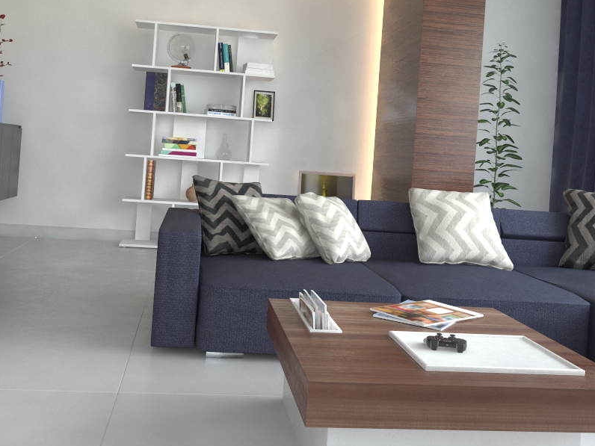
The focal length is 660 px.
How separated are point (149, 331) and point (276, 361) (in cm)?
64

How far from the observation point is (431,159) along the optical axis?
467cm

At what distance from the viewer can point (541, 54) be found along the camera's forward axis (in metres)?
5.80

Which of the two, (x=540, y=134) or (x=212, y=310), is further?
(x=540, y=134)

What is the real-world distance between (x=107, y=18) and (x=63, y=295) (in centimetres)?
277

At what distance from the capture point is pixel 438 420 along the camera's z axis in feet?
5.08

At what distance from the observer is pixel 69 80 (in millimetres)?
5328

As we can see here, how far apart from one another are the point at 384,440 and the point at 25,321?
6.46ft

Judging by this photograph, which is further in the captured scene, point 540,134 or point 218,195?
point 540,134

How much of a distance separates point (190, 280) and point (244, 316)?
10.0 inches

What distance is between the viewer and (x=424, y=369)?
164cm

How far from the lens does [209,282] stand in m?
2.69

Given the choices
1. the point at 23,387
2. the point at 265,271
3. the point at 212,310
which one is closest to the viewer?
the point at 23,387

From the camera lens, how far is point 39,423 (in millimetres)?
1978

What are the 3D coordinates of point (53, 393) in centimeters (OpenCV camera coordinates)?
(-80, 55, 221)

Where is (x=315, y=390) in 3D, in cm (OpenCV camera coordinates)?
(4, 36, 150)

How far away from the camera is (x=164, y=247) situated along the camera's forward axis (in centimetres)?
263

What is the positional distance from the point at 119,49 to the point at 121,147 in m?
0.82

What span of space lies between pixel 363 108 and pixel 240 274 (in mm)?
3280

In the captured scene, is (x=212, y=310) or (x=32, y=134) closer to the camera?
(x=212, y=310)

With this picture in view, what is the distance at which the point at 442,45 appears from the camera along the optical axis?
4589 mm

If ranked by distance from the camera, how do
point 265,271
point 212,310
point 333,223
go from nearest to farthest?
point 212,310, point 265,271, point 333,223

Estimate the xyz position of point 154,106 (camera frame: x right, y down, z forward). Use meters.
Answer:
(-1.16, -0.94, 5.23)
